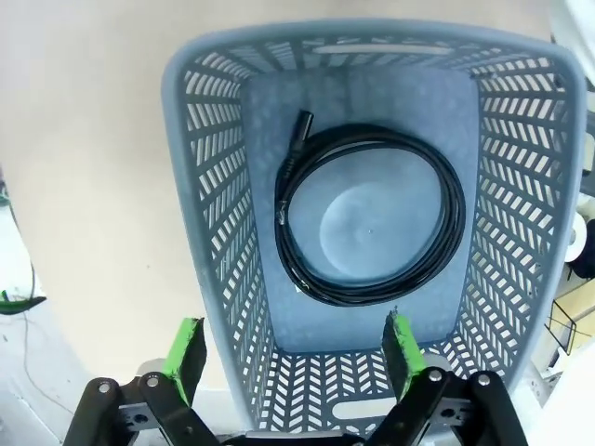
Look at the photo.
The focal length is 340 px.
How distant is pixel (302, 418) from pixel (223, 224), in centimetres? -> Approx. 20.0 centimetres.
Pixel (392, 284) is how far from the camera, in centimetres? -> Approx. 30.8 centimetres.
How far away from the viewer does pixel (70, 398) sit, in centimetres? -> Approx. 174.5 centimetres.
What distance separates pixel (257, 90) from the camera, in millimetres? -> Approx. 247 millimetres.
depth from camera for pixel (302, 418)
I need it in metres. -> Approx. 0.280 metres.
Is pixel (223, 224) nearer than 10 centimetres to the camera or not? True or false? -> False.
